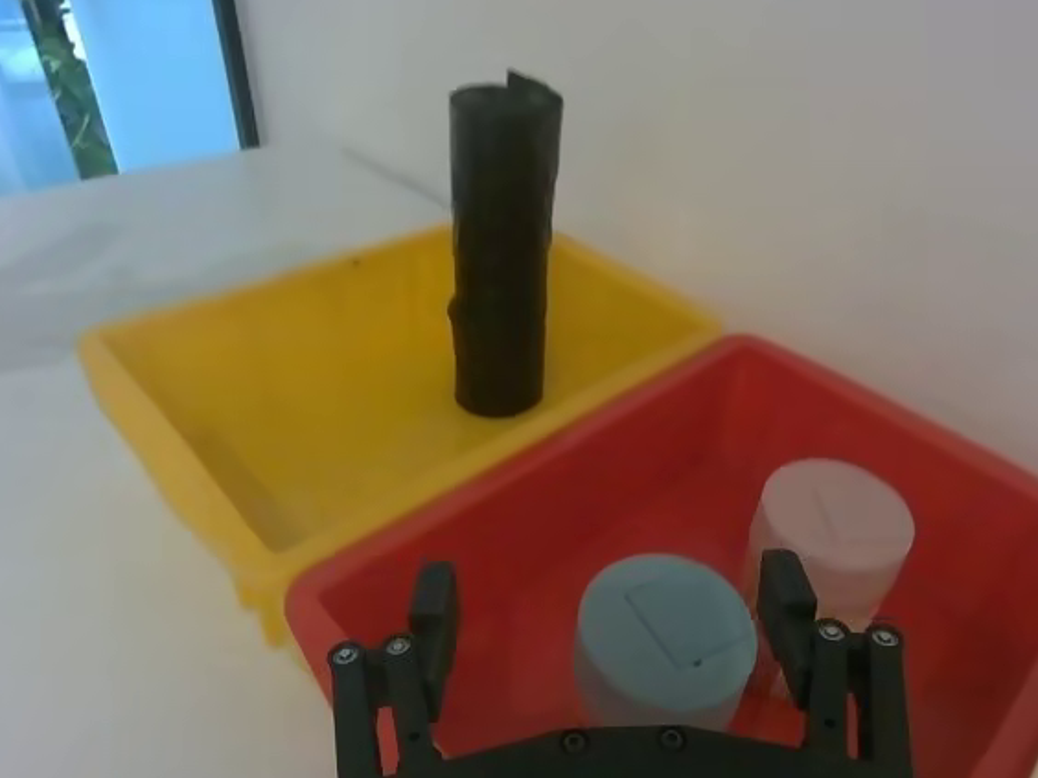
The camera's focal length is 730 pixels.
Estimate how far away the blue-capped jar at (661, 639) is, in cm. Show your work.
True size ≈ 4.8 cm
Endpoints: (578, 635), (755, 644)
Apparent size = √((755 − 578)² + (644 − 635)²) = 177 px
Distance from the camera = focal length × true size / apparent size = 730 × 4.8 / 177 = 19.8 cm
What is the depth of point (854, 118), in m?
0.34
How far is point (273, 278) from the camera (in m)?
0.36
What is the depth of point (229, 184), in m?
0.61
